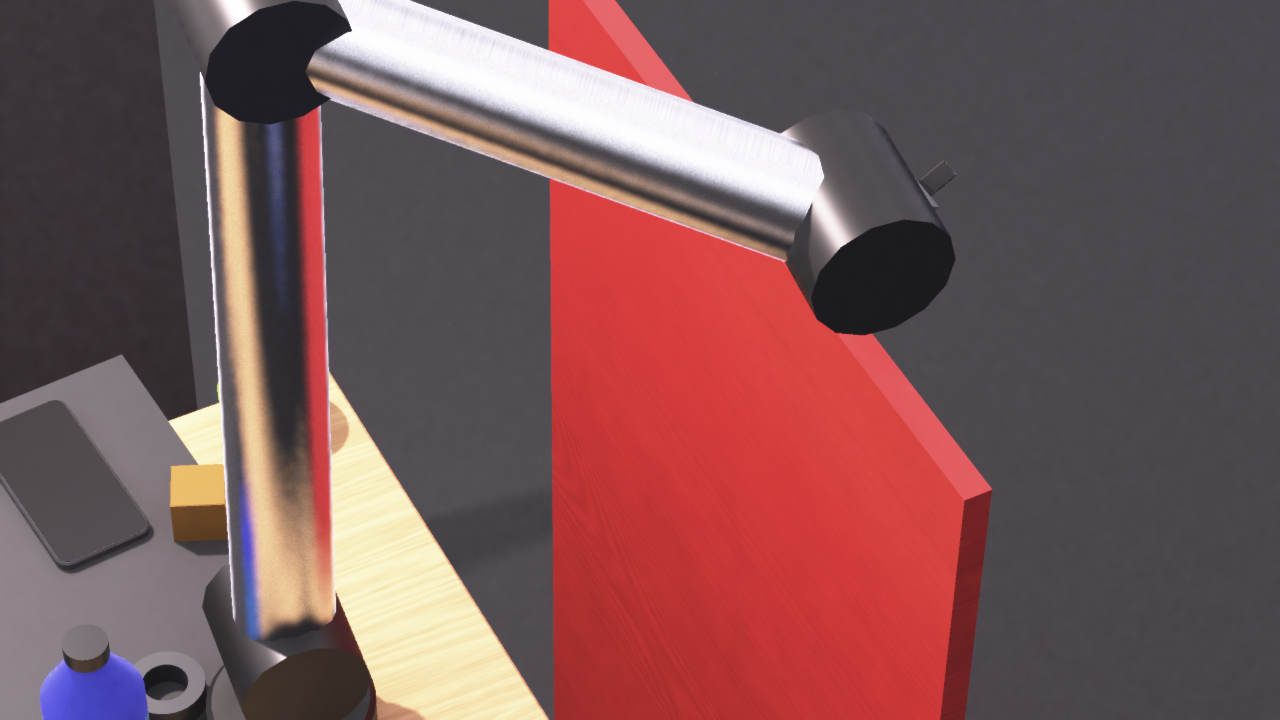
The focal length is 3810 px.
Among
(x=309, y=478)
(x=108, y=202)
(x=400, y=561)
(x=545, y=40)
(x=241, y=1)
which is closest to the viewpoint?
(x=241, y=1)

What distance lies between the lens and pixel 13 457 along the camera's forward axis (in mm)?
2794

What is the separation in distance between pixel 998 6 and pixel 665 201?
201.4 centimetres

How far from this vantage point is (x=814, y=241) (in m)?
2.15

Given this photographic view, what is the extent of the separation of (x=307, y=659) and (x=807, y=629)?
38.3cm

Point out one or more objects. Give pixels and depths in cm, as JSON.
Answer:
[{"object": "phone", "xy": [66, 486], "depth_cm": 277.5}]

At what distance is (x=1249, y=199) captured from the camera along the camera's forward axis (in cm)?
391.9

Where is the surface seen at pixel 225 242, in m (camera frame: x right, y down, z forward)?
(-0.246, -0.070, 2.261)

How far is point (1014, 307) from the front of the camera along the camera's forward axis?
12.496ft

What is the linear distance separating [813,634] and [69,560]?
1.751ft

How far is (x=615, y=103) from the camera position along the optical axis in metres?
2.15

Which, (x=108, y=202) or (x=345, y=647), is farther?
(x=108, y=202)

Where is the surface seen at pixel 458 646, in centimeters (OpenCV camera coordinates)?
(-12.8, 20.2, 268.7)

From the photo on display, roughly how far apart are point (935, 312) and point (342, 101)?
1.71 metres

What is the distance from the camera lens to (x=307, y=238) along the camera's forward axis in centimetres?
226.3

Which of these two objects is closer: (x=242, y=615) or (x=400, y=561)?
(x=242, y=615)

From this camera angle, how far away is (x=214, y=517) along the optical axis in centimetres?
273.3

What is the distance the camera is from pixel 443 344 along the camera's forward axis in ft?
12.35
